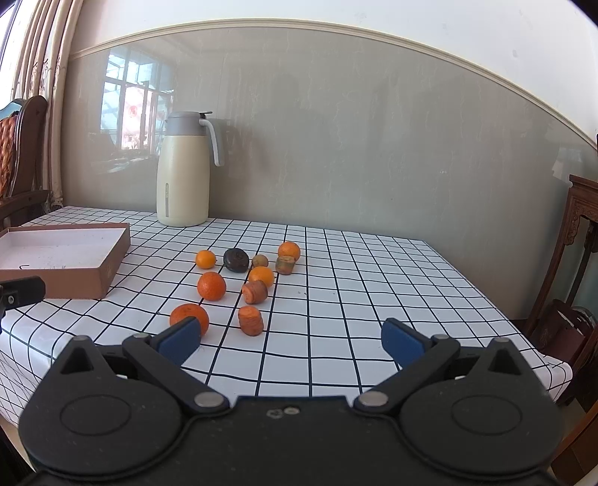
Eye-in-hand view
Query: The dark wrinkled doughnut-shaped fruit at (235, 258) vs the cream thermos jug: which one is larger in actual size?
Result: cream thermos jug
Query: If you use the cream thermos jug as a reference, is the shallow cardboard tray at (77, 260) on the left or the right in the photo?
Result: left
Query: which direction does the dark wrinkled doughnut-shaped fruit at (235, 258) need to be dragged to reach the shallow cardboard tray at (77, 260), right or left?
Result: left
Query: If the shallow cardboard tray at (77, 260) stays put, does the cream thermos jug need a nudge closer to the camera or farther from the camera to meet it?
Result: closer
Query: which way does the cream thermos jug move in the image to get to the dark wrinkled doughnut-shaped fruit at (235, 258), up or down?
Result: down
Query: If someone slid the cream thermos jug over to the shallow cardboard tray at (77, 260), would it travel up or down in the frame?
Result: down
